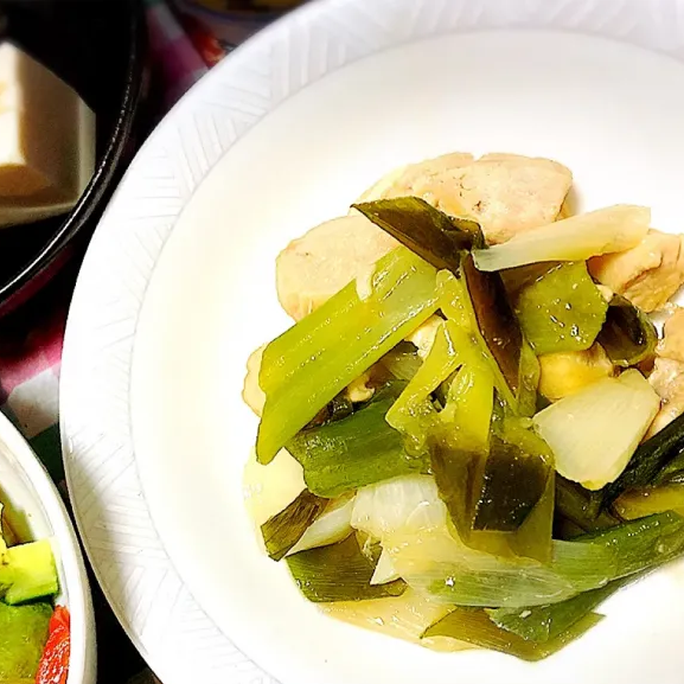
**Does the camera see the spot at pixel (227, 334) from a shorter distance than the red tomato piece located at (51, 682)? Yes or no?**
No.

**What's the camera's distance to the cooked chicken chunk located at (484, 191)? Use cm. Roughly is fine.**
About 40 cm.

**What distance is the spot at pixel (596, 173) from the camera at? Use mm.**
About 417 mm.

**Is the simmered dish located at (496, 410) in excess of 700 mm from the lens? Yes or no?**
No.

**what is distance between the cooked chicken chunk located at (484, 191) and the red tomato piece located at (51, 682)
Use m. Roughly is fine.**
About 0.18 m.

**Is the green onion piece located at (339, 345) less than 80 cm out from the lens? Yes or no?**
Yes.

